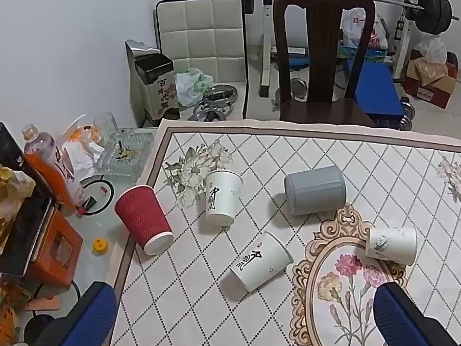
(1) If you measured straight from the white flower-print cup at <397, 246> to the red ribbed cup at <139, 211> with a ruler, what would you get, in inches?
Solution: 17.6 inches
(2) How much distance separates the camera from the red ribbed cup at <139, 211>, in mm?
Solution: 526 millimeters
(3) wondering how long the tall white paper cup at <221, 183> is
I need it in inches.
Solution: 4.1 inches
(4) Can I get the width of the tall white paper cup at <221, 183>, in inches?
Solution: 2.4 inches
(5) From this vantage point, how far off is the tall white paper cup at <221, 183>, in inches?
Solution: 22.3 inches
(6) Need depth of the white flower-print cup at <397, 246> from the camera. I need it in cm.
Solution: 47.6 centimeters
